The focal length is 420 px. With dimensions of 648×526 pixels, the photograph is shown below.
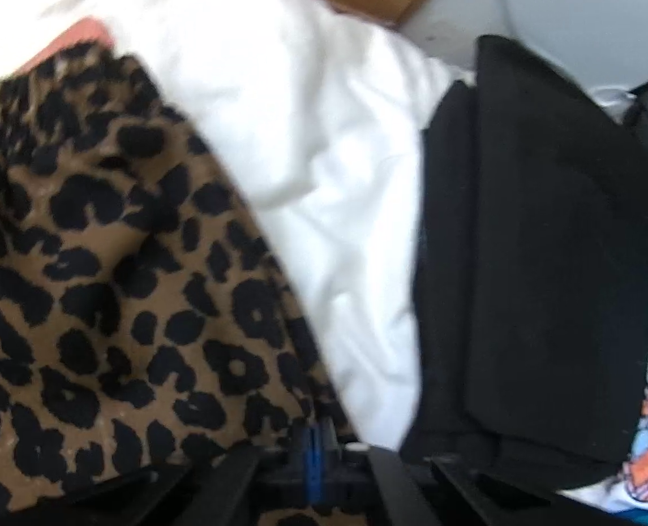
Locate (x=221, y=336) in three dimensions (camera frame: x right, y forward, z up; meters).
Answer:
(-0.036, 0.143, -0.026)

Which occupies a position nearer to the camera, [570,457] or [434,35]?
[570,457]

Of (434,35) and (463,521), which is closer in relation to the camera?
(463,521)

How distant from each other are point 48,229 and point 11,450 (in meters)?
0.075

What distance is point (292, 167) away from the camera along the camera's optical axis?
189mm

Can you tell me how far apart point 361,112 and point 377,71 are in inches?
1.58

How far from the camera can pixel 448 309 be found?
0.186 m

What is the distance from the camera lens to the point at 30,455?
0.101 m

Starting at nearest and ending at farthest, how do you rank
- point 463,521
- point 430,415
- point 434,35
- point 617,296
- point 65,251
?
point 463,521 → point 65,251 → point 430,415 → point 617,296 → point 434,35

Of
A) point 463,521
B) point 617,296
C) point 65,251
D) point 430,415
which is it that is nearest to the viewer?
point 463,521

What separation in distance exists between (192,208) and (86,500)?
0.361 ft

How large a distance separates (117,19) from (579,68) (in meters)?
0.316

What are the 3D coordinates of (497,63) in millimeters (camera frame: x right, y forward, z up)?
(114, 240, 137)

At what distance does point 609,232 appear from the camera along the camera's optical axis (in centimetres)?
23.0

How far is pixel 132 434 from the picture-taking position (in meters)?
0.117

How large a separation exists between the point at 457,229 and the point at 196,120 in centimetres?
13.5

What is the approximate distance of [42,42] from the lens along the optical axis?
0.549 feet

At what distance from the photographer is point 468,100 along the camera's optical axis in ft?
0.754

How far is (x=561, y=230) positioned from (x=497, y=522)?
0.648 ft

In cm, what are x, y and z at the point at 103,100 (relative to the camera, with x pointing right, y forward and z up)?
(-8.1, 13.4, 6.5)

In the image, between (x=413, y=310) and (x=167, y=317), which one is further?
(x=413, y=310)

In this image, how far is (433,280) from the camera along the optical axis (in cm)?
19.0

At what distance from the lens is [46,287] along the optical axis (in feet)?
0.371
